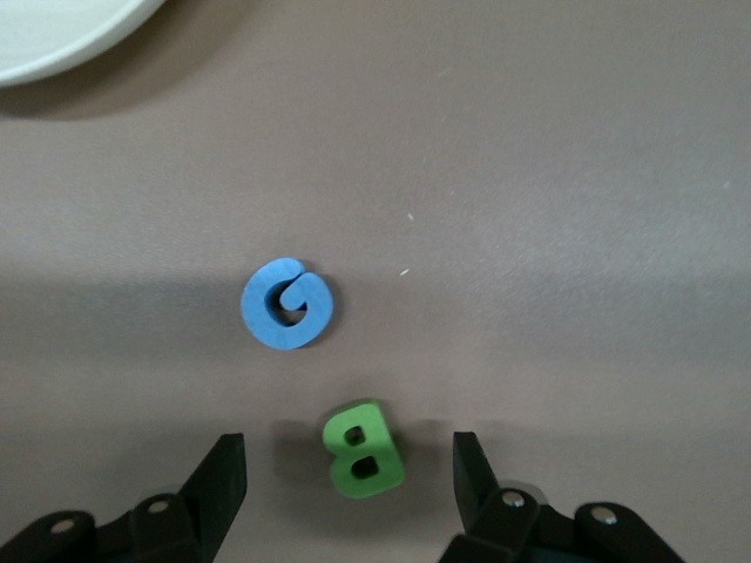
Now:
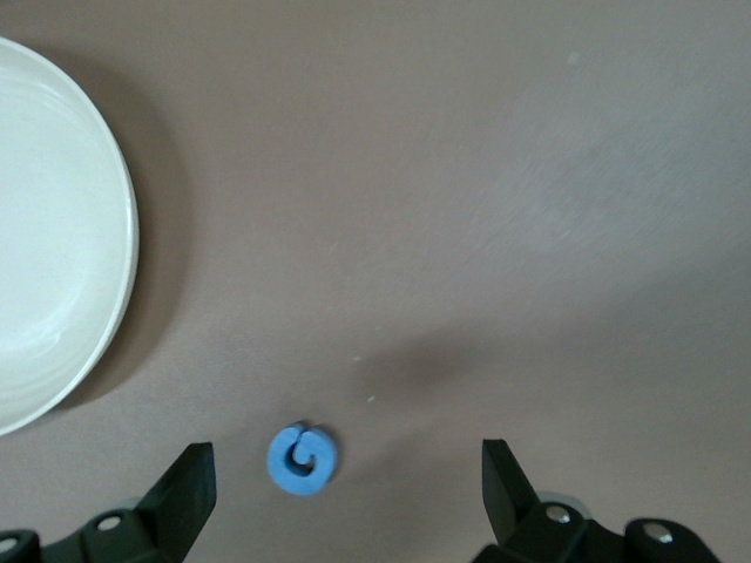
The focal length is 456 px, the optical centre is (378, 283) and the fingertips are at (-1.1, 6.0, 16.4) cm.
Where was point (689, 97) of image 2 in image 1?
out of view
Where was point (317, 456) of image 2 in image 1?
[309, 308]
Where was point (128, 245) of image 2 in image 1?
out of view
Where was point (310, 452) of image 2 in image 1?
[304, 299]
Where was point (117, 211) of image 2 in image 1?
out of view
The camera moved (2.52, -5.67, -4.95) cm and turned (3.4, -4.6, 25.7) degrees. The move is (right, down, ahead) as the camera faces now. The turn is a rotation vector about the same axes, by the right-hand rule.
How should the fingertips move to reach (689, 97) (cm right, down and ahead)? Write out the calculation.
Same point in image 1: out of view, so can't triangulate
Depth by eye ≈ 20.1 cm
Right of the camera ≈ 13.9 cm
Down from the camera ≈ -8.3 cm
Offset = (right, down, depth) - fingertips = (13.9, -8.3, 20.1) - (-1.1, 6.0, 16.4) = (15.0, -14.3, 3.7) cm
Is that point where the fingertips would close? no
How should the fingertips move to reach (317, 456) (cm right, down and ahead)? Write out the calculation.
Same point in image 1: (309, 308)
Lens distortion: small
Without the rotation = (309, 308) rotated by (-3.4, 4.6, -25.7) degrees = (368, 354)
Parallax in y = 354 - 456 = -102 px
Pixels from centre = 354 - 283 = 71 px
Depth = (focal length · move down - pixels from centre · move ahead) / parallax = (456 · (-5.67) - 71 · (-4.95)) / (-102) = (-2585.52 - (-351.45)) / (-102) = -2234.07 / (-102) = 21.9 cm
Right of the camera = (x - centre x) · depth / focal length = (317 - 378) · 21.9 / 456 = -2.9 cm
Down from the camera = (y - centre y) · depth / focal length = (456 - 283) · 21.9 / 456 = 8.3 cm
Offset = (right, down, depth) - fingertips = (-2.9, 8.3, 21.9) - (-1.1, 6.0, 16.4) = (-1.8, 2.3, 5.5) cm
Is that point where the fingertips would close? no
